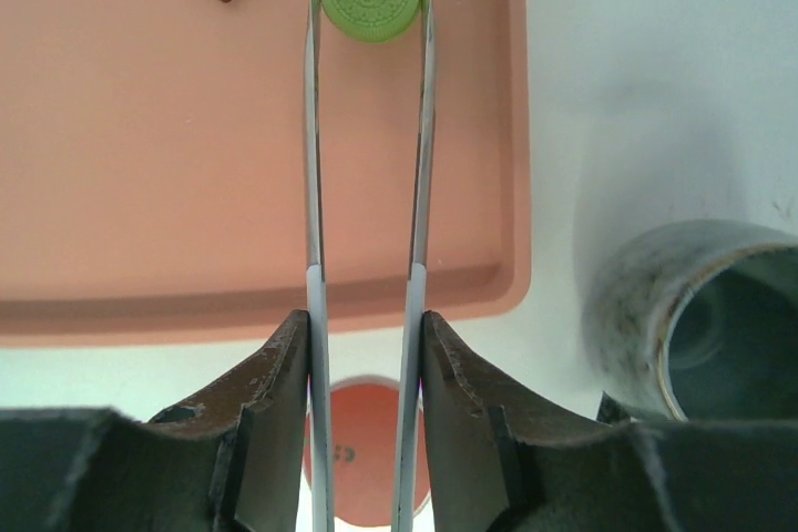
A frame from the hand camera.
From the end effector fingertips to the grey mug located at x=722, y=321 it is 193 millimetres.
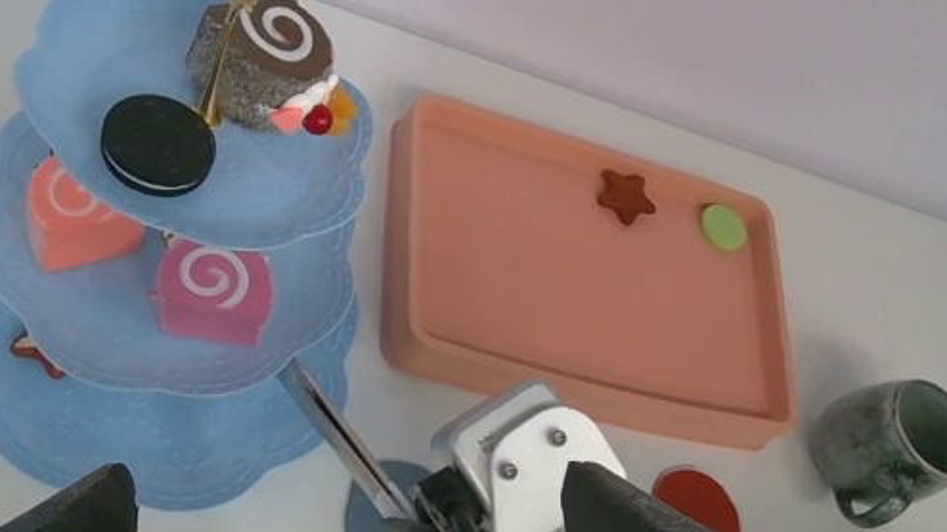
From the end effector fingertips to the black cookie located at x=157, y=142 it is 232 millimetres.
